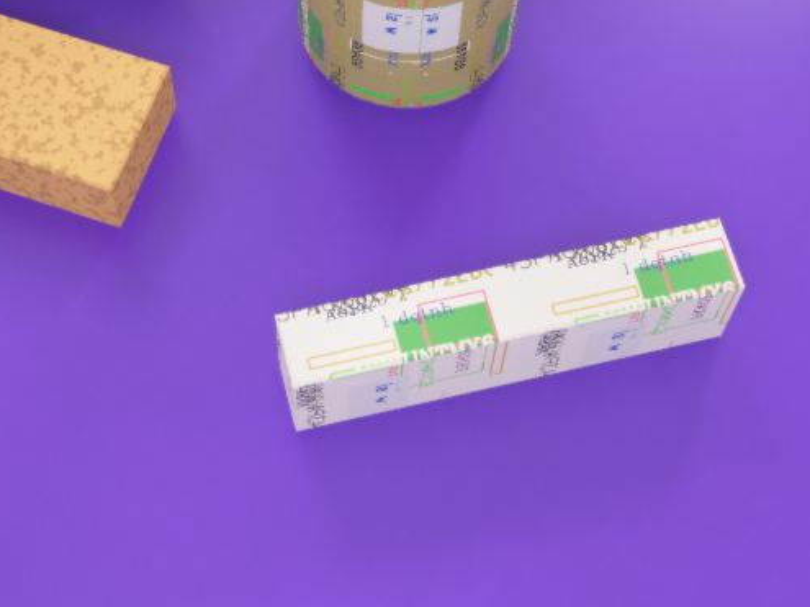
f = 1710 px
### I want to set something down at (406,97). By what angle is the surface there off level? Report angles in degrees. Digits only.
90

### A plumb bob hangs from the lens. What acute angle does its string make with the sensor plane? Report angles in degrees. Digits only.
65

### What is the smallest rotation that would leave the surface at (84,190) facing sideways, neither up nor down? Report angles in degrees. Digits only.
1

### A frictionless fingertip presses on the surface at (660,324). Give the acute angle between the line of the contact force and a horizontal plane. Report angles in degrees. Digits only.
0

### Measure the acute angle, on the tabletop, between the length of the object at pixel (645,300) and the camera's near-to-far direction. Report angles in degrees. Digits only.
71

